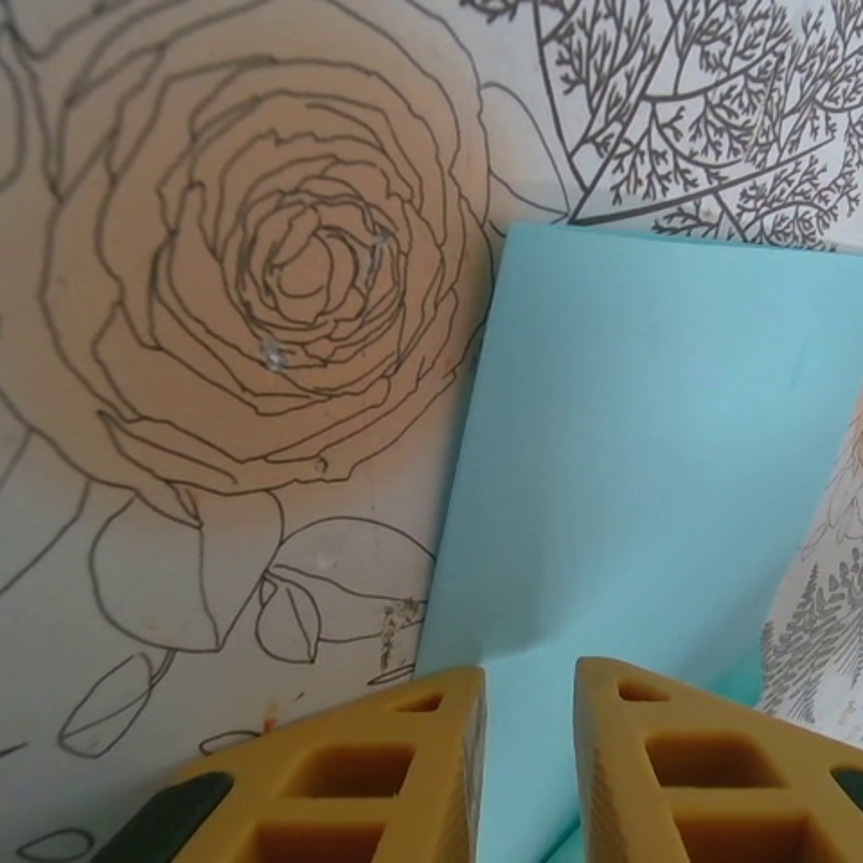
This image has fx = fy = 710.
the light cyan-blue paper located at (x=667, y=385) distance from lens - 9cm
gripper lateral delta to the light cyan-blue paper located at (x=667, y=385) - Right: 2cm
